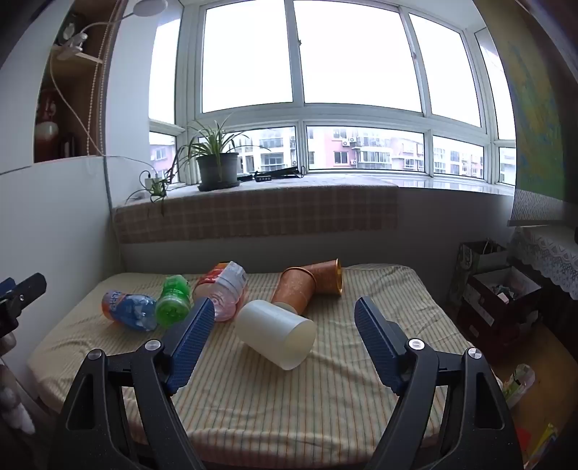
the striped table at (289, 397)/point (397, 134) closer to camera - The striped table at (289, 397).
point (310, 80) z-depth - 1.12 m.
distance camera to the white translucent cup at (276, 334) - 0.24 m.
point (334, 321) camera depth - 0.35 m.
